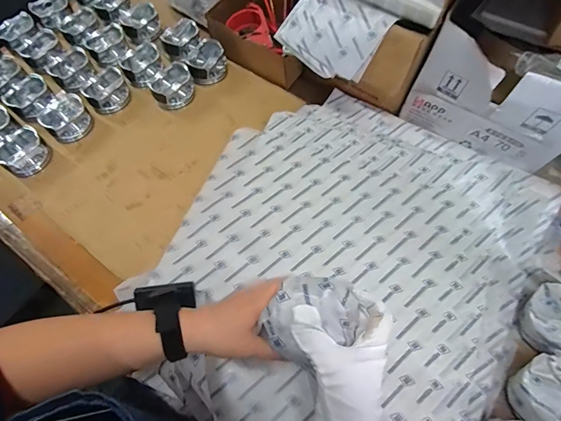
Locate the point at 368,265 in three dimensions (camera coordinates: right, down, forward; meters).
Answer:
(0.130, 0.083, 0.540)

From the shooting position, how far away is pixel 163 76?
0.691 meters

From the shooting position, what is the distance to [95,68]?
0.707 meters

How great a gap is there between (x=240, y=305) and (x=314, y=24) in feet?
1.416

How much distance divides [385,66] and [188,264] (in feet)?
1.432

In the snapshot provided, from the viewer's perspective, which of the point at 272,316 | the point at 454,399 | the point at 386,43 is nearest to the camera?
the point at 272,316

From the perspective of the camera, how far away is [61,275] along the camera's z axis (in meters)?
0.549

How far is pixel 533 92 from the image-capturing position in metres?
0.490

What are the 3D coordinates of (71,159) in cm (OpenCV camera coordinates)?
(-38.8, -9.5, 63.8)

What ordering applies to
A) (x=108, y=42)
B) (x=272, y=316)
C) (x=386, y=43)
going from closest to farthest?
(x=272, y=316)
(x=386, y=43)
(x=108, y=42)

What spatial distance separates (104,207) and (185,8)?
1.622ft

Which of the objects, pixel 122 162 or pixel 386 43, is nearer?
pixel 386 43

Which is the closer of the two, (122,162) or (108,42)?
(122,162)

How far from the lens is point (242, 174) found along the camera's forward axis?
0.602 meters

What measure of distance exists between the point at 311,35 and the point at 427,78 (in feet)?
0.635

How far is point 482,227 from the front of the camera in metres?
0.567

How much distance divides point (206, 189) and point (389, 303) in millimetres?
334

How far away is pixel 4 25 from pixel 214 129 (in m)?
0.528

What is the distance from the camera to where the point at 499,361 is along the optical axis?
19.53 inches

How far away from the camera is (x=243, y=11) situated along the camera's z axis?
29.11 inches

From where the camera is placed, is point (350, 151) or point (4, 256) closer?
point (350, 151)

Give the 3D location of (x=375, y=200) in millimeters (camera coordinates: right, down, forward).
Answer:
(153, -16, 589)

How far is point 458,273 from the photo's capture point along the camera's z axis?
53.6 cm
